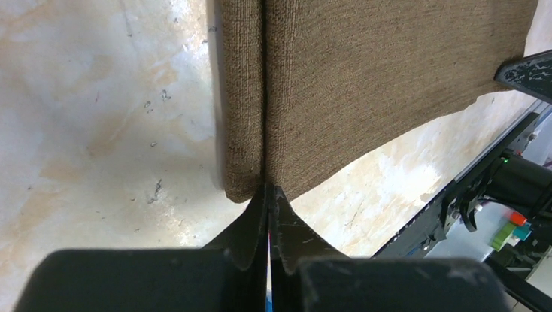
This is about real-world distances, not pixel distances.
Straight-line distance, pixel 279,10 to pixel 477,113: 28.0 centimetres.
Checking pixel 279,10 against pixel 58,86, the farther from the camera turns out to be pixel 279,10.
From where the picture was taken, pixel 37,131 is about 9.5 centimetres away.
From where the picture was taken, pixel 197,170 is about 13.9 centimetres away.
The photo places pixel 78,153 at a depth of 10.5 centimetres.
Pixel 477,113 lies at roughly 31.7 centimetres from the camera.
